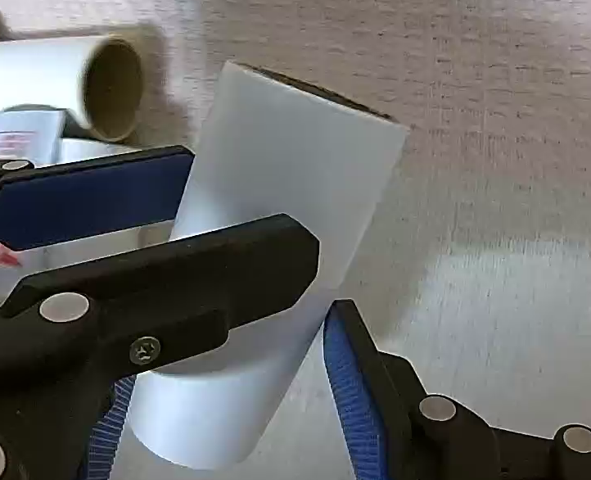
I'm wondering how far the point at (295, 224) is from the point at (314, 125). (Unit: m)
0.019 meters
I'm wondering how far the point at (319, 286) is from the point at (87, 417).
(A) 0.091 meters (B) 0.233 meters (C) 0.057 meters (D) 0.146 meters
(C)
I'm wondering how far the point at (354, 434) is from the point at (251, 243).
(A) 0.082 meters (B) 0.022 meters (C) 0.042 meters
(C)
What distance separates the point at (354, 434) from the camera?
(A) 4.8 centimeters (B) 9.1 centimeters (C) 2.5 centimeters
(B)
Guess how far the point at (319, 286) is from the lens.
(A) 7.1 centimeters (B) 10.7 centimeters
(B)
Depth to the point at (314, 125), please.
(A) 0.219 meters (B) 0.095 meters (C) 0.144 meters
(B)
